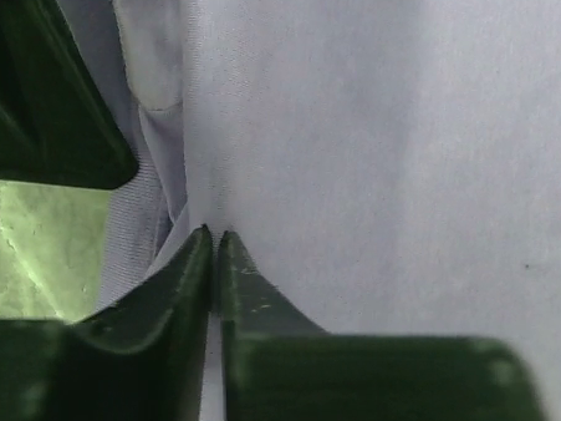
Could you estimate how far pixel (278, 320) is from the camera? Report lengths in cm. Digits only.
8.2
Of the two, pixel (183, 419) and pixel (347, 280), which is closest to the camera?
pixel (183, 419)
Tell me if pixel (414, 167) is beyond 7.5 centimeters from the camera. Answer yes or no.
yes
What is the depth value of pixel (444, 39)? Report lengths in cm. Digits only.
15.9
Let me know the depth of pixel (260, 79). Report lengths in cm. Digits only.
15.3
